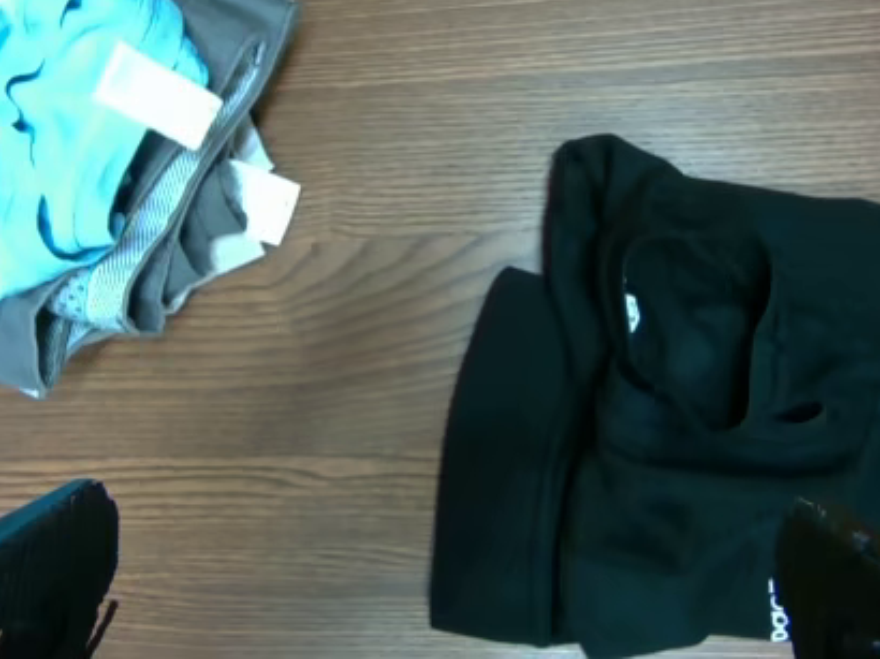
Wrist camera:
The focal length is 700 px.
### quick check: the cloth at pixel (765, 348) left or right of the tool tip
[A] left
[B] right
[B]

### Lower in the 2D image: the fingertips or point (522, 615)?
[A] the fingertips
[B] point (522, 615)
[B]

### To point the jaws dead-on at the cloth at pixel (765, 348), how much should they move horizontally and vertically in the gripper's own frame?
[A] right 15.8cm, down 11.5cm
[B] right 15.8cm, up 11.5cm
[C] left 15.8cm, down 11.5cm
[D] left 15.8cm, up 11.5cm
[A]

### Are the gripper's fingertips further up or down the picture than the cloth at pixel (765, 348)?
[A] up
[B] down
[B]

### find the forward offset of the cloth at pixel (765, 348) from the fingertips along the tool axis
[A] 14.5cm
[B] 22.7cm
[B]

